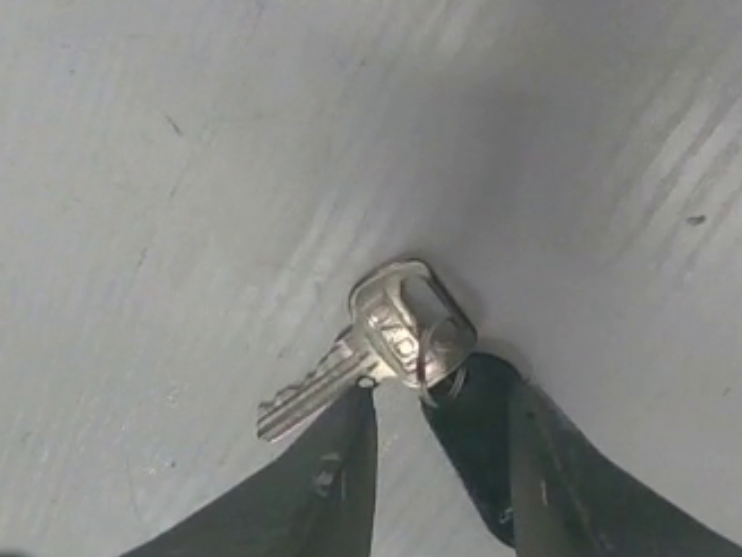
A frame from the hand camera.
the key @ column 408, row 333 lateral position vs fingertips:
Left by 0.6 centimetres.
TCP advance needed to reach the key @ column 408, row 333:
2.3 centimetres.
